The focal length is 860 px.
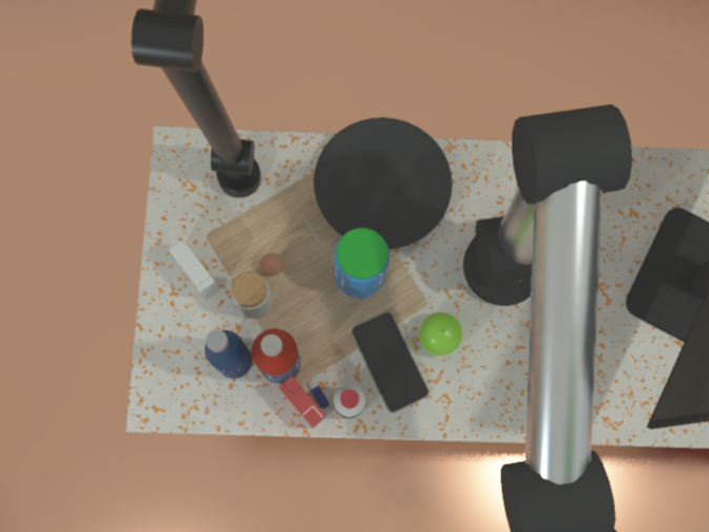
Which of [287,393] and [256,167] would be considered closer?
[287,393]

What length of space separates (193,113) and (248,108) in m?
1.366

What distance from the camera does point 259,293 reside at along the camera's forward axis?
136.8cm

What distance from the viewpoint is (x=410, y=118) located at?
245.2 centimetres

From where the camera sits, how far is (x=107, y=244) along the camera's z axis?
2346mm

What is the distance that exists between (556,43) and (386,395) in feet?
4.882

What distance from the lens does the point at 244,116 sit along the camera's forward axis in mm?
2441

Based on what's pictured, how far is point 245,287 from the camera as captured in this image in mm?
1370

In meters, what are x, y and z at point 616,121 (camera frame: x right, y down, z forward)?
(0.310, -0.170, 1.012)

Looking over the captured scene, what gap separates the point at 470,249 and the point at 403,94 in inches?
43.34

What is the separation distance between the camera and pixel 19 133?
241.3 cm

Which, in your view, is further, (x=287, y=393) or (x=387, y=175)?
(x=387, y=175)

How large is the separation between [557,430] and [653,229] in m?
0.619

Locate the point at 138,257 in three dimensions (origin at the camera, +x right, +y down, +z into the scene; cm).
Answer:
(-58.1, -2.4, 234.0)

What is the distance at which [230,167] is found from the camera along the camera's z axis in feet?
4.594

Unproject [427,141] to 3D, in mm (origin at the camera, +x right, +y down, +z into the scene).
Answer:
(130, -221, 1532)

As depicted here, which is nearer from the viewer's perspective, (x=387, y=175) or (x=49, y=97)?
(x=387, y=175)

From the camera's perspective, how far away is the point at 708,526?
220.8 centimetres

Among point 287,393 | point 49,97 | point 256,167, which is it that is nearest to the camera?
point 287,393

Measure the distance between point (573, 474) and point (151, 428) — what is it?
70.9 centimetres

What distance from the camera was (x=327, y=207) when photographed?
150.1cm

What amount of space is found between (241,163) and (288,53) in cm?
118.4

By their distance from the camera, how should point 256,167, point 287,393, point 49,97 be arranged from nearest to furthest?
point 287,393 < point 256,167 < point 49,97
